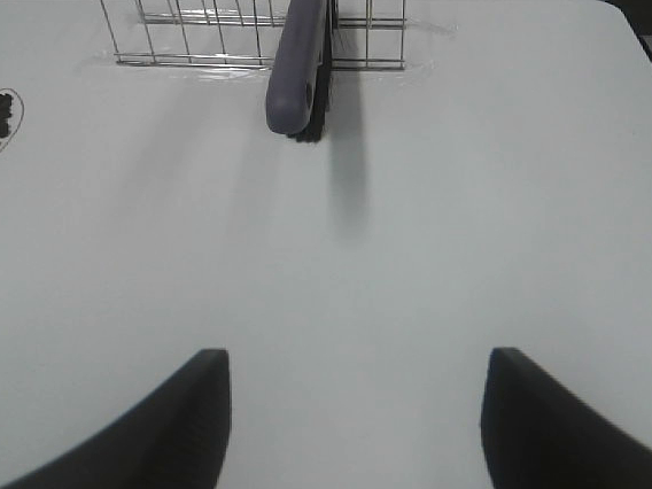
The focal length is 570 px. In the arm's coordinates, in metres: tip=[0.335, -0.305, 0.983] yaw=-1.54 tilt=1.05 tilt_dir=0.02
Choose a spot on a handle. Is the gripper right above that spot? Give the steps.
Handle: at (289, 100)
Spot straight below the gripper: below the image
Offset right in the image ~ -0.034 m
Offset up in the image ~ 0.235 m
Image right, in the arm's axes = (cos(yaw), sin(yaw)) = (cos(-1.54), sin(-1.54)) = (0.031, -1.000)
Image up, in the arm's axes = (-sin(yaw), cos(yaw)) = (1.000, 0.031)
Move = offset right * image right + offset up * image up = -0.034 * (0.031, -1.000) + 0.235 * (1.000, 0.031) = (0.234, 0.041) m
Target = tip + move = (0.335, -0.305) + (0.234, 0.041) = (0.569, -0.264) m
Length of the move = sqrt(0.234**2 + 0.041**2) = 0.238 m
Lined up (within 0.02 m)? 0.238 >= 0.02, so no
